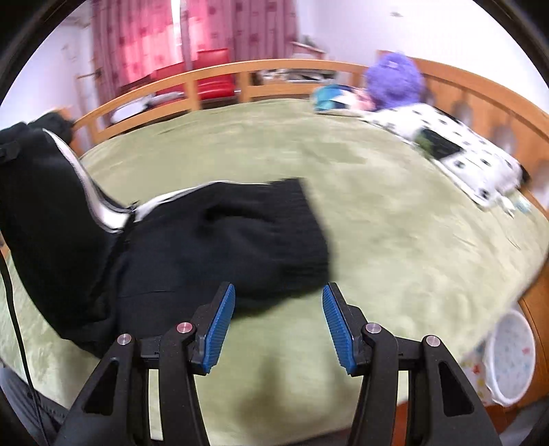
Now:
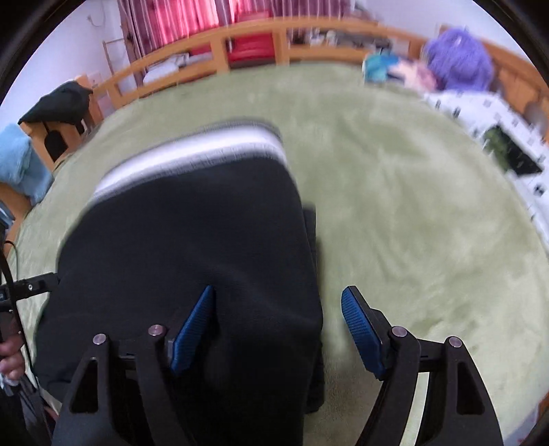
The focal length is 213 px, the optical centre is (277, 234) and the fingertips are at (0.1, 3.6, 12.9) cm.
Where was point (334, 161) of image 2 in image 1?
[303, 170]
